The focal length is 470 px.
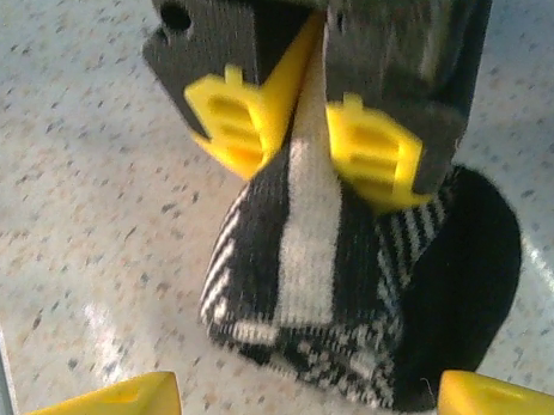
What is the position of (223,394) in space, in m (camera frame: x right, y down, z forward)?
(-0.017, 0.059, 0.145)

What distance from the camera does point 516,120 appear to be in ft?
0.574

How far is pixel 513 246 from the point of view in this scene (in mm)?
138

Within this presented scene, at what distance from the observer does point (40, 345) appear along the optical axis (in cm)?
15.8

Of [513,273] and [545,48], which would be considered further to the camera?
[545,48]

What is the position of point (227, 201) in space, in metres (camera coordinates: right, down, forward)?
(-0.018, -0.002, 0.173)

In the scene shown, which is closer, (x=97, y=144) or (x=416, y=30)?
(x=416, y=30)

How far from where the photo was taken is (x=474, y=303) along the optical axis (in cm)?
13.3

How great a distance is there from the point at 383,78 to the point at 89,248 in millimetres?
132

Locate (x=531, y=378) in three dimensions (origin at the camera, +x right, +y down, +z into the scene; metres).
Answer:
(0.078, 0.053, 0.138)

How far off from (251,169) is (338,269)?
0.040m

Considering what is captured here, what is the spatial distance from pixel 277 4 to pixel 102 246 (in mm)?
118

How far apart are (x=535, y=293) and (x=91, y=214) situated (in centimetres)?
15.8

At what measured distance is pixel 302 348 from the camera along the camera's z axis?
0.371ft

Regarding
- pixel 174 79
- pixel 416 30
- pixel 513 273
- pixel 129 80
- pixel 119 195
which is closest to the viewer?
pixel 416 30

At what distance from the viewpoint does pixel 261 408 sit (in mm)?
143

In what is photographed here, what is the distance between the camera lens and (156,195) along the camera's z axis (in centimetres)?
17.7

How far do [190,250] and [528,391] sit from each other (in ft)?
0.385

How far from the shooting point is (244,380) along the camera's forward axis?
146 millimetres

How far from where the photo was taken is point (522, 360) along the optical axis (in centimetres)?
14.0

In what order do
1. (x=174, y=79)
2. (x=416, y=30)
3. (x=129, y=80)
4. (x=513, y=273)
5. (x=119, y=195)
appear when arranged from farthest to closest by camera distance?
(x=129, y=80), (x=119, y=195), (x=513, y=273), (x=174, y=79), (x=416, y=30)

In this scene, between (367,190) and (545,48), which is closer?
(367,190)

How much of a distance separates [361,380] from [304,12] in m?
0.092
